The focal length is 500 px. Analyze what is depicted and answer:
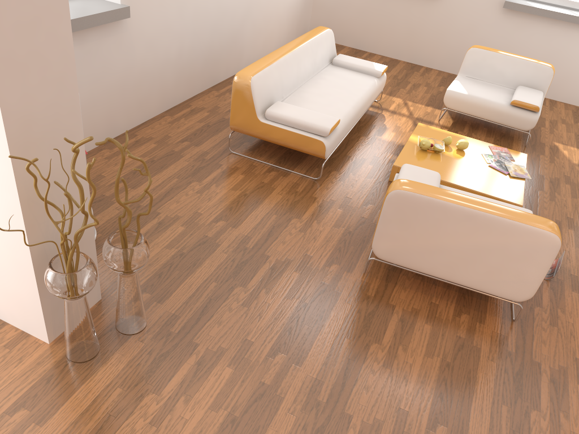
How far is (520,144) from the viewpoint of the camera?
5.03m

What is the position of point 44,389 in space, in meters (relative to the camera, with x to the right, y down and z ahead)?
(-1.05, 0.74, 2.15)

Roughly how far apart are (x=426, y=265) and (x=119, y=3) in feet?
9.17

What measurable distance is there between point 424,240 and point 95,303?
69.9 inches

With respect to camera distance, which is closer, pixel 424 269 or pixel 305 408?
pixel 305 408

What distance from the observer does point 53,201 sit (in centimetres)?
205

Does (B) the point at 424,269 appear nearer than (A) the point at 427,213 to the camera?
No

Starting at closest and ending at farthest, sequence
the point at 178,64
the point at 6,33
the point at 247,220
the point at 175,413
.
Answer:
the point at 6,33, the point at 175,413, the point at 247,220, the point at 178,64

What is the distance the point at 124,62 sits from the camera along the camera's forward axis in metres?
3.84

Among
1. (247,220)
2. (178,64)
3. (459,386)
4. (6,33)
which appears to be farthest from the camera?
(178,64)

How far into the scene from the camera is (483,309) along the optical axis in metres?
2.94

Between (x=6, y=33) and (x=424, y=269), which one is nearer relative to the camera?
(x=6, y=33)

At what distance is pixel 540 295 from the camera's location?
123 inches

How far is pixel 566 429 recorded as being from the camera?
233 centimetres

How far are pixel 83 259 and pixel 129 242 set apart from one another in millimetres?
238

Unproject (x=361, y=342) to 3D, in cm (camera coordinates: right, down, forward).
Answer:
(37, 65, 260)

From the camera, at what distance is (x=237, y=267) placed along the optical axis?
2.95 m

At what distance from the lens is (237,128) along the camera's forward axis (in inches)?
155

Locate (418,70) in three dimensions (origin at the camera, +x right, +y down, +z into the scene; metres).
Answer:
(1.70, -1.93, 6.61)

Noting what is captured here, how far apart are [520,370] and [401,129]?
2.89 m

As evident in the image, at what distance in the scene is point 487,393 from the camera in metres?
2.44

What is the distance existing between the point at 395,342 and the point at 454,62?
5.10 meters

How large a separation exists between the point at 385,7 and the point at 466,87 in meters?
2.14
